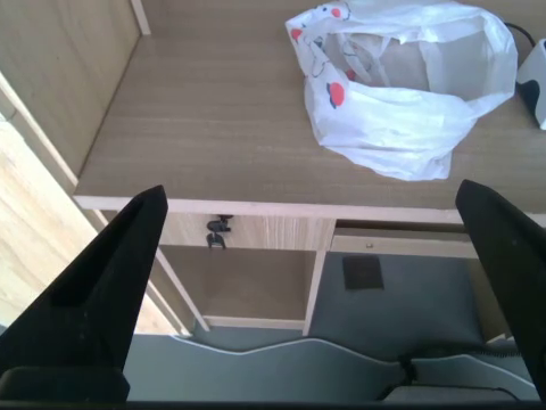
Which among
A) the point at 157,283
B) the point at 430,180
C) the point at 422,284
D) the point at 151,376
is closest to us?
the point at 430,180

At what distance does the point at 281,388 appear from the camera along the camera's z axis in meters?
0.947

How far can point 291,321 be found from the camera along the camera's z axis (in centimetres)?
95.6

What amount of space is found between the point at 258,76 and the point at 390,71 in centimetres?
19.5

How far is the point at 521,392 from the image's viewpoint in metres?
0.949

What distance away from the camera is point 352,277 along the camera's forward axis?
1112 millimetres

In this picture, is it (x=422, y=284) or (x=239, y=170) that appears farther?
(x=422, y=284)

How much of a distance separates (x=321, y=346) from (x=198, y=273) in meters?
0.397

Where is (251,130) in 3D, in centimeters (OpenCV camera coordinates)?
(-2.7, -9.6, 49.2)

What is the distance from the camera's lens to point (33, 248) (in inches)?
22.77

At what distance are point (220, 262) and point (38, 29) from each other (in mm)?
737

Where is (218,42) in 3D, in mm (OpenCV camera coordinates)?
(-86, -258, 603)

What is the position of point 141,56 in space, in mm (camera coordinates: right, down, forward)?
(-203, -229, 584)

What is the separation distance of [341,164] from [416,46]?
0.263 metres

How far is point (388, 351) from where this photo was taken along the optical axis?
3.271 feet

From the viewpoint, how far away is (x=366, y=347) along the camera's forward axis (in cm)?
100.3

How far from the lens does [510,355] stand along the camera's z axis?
39.01 inches

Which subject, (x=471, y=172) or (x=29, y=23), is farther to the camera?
(x=471, y=172)

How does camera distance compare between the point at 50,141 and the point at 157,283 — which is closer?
the point at 50,141

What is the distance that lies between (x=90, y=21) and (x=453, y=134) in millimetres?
458

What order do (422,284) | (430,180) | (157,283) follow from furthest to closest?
(422,284) > (157,283) > (430,180)

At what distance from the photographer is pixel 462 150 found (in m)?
0.473

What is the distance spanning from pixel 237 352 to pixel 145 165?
2.294 feet
